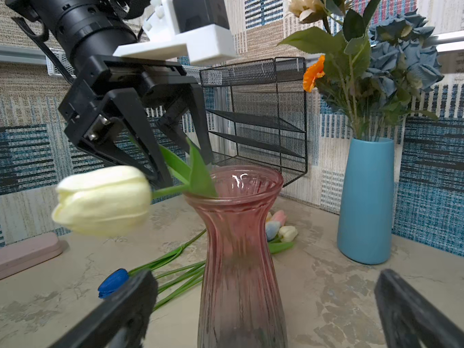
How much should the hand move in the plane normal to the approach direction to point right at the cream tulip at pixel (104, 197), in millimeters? 82 mm left and 16 mm up
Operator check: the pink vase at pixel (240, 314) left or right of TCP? left
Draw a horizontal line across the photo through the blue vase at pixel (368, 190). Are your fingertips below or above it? below
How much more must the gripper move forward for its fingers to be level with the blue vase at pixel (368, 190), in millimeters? 270 mm
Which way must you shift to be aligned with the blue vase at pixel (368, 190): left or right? right
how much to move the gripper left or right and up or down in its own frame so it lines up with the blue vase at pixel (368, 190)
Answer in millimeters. 183 mm right and 147 mm down
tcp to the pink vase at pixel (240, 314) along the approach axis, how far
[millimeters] 69 mm
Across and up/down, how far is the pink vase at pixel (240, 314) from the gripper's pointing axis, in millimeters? 22 mm left and 136 mm down
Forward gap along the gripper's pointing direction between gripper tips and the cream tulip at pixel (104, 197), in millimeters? 35 mm
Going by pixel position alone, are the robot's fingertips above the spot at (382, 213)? no
